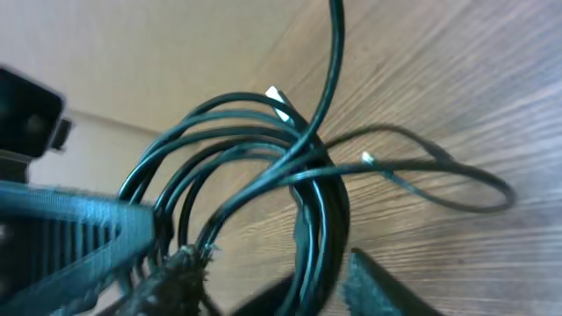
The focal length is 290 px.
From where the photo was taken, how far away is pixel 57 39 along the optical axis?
62.7 centimetres

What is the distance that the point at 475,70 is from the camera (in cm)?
24.1

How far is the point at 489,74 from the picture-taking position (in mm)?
230

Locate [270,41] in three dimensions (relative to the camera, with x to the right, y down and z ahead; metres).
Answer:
(-0.017, -0.255, 0.631)

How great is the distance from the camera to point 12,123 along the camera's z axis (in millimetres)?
146

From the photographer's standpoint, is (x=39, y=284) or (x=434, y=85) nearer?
(x=39, y=284)

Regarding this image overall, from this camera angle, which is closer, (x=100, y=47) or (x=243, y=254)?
(x=243, y=254)

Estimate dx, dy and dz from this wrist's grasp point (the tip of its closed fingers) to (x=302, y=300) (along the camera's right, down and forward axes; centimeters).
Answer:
(1.0, 2.3, 1.9)

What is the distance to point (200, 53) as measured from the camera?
0.661 meters

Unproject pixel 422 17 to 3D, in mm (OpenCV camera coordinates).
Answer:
(153, -148, 300)

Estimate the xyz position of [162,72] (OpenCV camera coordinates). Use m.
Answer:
(-0.295, -0.214, 0.718)

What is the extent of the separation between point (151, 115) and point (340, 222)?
2.941ft

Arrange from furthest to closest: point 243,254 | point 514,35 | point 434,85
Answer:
point 243,254 > point 434,85 > point 514,35

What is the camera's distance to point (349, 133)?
361mm

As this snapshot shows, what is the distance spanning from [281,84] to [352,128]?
0.818 feet

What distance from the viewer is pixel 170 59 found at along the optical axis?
0.678m

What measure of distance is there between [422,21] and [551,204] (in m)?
0.210

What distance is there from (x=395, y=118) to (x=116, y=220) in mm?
276

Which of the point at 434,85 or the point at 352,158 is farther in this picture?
the point at 352,158

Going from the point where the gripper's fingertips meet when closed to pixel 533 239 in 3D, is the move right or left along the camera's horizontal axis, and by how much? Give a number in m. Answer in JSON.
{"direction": "right", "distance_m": 0.168}

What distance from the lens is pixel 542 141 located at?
0.192m

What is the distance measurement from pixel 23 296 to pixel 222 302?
55.6 cm

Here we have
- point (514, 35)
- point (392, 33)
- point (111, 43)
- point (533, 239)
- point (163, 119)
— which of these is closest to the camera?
point (533, 239)

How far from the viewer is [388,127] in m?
0.310

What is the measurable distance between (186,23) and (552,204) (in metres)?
0.630

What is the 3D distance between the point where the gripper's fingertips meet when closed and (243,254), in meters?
0.496

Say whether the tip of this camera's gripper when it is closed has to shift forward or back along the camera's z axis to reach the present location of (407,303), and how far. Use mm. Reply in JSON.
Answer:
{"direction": "back", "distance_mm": 35}
